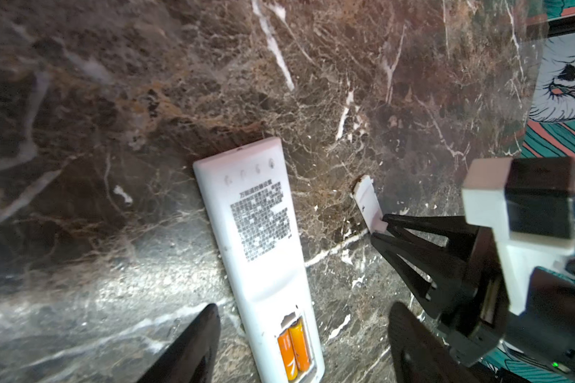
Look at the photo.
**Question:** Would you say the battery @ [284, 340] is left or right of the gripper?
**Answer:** left

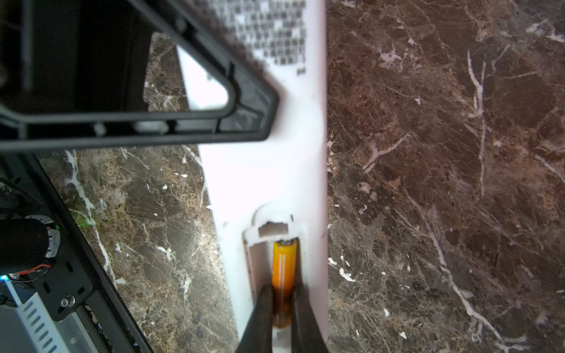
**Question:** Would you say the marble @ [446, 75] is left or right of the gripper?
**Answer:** right

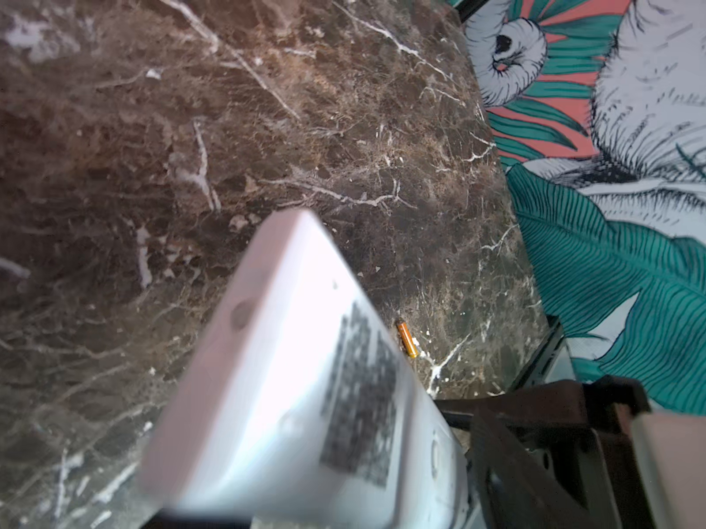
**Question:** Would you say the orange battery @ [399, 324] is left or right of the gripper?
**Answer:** right

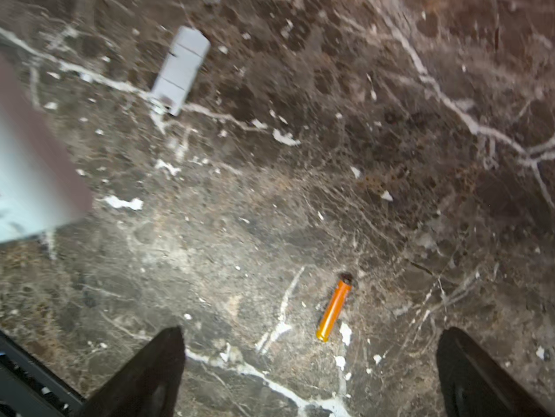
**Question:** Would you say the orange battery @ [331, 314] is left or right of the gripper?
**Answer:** right

